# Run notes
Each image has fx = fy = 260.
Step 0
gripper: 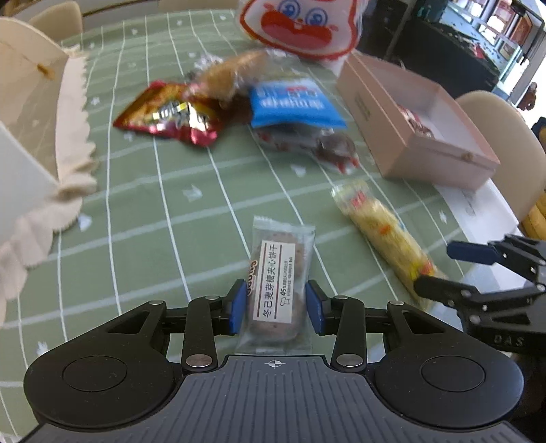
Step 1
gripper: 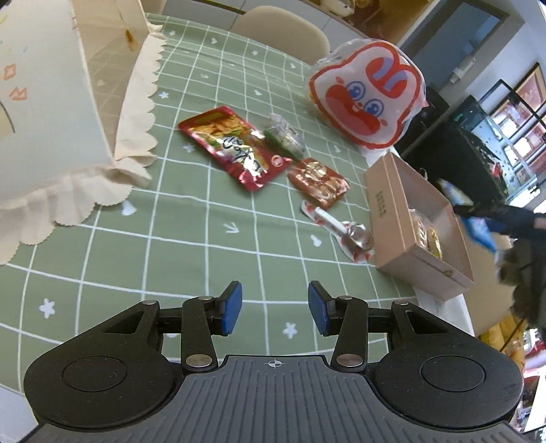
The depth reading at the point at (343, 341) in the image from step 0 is 70 mm.
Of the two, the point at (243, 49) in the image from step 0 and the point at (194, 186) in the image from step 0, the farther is the point at (243, 49) in the image from step 0.
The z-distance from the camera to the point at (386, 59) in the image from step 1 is 364 mm.
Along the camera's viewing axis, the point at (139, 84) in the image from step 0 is 276 mm out.
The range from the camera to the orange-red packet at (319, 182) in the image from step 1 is 329 mm.
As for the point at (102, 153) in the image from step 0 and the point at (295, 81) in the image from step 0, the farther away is the point at (295, 81) in the image from step 0.
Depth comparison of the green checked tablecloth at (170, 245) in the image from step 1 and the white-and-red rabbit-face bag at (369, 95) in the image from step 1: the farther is the white-and-red rabbit-face bag.
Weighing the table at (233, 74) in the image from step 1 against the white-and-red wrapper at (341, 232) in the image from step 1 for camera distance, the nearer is the white-and-red wrapper.
